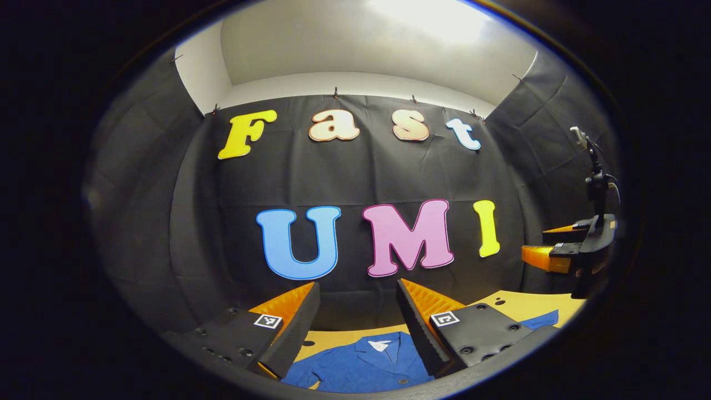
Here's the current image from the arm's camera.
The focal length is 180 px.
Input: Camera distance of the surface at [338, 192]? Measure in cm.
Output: That's 69.5cm.
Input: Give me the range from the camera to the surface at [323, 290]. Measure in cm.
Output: Approximately 62.8cm.
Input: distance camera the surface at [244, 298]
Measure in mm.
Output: Looks like 593mm.
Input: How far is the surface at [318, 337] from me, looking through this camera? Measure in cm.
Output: 54.0cm from the camera.
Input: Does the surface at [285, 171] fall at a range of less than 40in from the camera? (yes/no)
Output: yes
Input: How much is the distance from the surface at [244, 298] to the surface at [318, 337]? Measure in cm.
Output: ~38.6cm
